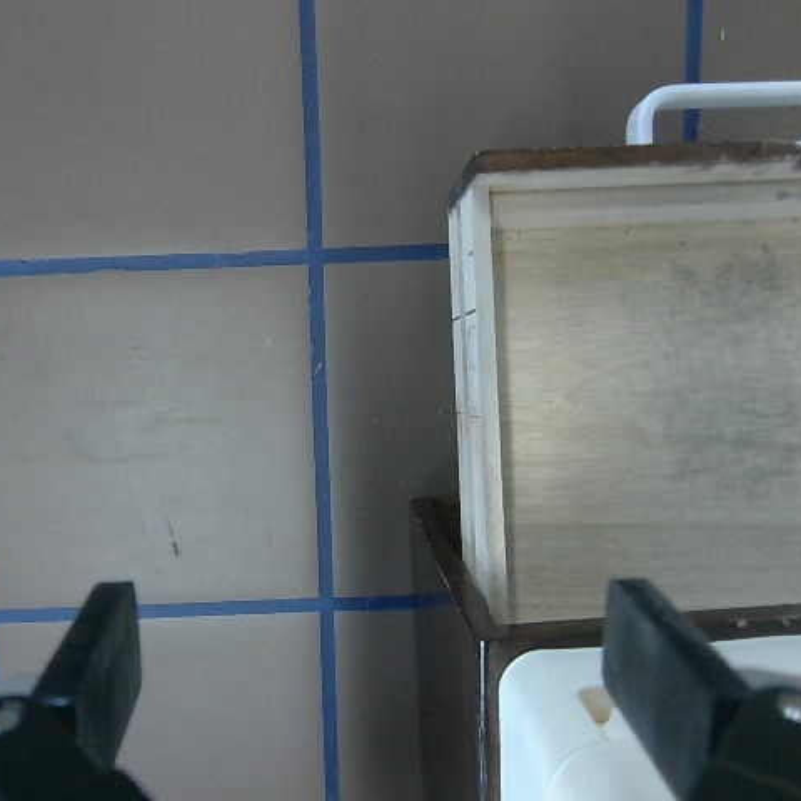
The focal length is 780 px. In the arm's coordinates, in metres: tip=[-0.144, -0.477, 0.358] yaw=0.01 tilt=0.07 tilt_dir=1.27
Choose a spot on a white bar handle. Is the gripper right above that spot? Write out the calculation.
White bar handle: at (760, 92)
Spot straight below the gripper: (334, 381)
Error right in the picture ≈ 0.195 m
Error up in the picture ≈ 0.147 m
Picture right, in the arm's axes = (cos(yaw), sin(yaw)) = (cos(0.01), sin(0.01)) = (1.000, 0.010)
Picture up, in the arm's axes = (-sin(yaw), cos(yaw)) = (-0.010, 1.000)
Move = error right × picture right + error up × picture up = 0.195 × (1.000, 0.010) + 0.147 × (-0.010, 1.000) = (0.194, 0.149) m
New position = tip + move = (-0.144, -0.477) + (0.194, 0.149) = (0.050, -0.328) m
Length of the move = √(0.194² + 0.149²) = 0.245 m
Lined up (within 0.02 m)? 0.245 ≥ 0.02, so no
